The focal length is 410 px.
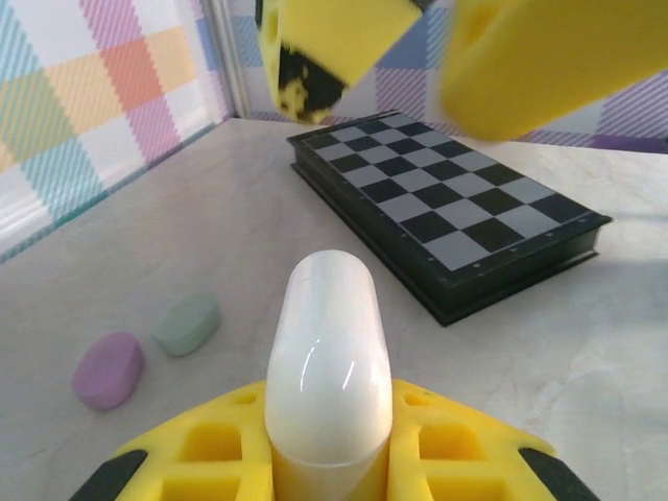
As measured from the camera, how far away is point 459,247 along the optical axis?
1.147ft

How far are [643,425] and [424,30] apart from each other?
1.939 ft

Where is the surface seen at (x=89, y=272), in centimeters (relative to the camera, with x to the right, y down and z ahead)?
(-25.9, 2.3, 44.1)

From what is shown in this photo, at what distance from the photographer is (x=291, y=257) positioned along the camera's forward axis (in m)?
0.428

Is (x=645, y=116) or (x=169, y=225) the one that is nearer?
(x=169, y=225)

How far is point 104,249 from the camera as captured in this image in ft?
1.553

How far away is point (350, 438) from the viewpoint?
0.194ft

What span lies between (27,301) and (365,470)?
0.471 m

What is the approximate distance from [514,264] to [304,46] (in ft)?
0.891

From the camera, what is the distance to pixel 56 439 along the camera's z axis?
28.8cm

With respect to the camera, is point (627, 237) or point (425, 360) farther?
point (627, 237)

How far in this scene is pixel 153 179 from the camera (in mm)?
611

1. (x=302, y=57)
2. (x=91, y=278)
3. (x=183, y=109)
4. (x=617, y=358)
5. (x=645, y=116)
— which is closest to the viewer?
(x=302, y=57)

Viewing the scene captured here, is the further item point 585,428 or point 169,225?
point 169,225

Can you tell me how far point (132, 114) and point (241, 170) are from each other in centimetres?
20.4

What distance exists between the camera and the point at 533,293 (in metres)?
0.354

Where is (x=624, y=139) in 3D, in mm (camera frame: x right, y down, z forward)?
(441, -167, 603)

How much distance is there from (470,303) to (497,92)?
0.982ft

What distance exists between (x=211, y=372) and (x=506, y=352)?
0.750 feet

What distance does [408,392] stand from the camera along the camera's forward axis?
7.8 cm

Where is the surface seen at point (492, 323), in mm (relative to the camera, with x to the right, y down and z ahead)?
(134, 58, 333)

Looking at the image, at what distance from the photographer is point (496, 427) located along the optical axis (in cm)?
6.6

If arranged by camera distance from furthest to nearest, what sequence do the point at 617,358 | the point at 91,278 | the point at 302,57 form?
1. the point at 91,278
2. the point at 617,358
3. the point at 302,57
